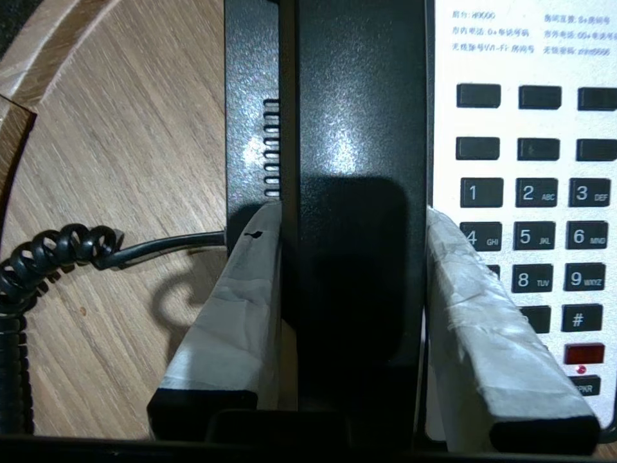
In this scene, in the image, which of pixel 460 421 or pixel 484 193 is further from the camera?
pixel 484 193

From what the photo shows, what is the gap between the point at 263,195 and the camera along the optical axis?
120 mm

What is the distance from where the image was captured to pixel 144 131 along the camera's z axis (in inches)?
7.42

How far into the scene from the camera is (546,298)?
6.01 inches

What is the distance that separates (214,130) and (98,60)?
0.192 ft

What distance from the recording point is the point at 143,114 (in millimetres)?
189

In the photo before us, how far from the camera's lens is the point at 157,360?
0.183 metres

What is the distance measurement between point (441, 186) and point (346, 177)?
0.068m

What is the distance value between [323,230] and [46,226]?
148mm

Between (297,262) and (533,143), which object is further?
(533,143)

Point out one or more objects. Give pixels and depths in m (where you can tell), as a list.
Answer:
- keypad (535,211): 0.148 m
- phone handset (358,128): 0.090 m
- coiled cord (2,321)

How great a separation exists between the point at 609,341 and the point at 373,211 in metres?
0.128

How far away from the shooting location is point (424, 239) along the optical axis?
0.091m

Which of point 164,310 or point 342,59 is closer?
point 342,59

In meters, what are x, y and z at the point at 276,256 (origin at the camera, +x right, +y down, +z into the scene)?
(-0.007, 0.005, 0.089)

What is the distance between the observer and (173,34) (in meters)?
0.191

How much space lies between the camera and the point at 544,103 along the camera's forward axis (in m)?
0.144

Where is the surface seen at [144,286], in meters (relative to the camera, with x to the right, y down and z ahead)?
(-0.073, 0.024, 0.185)
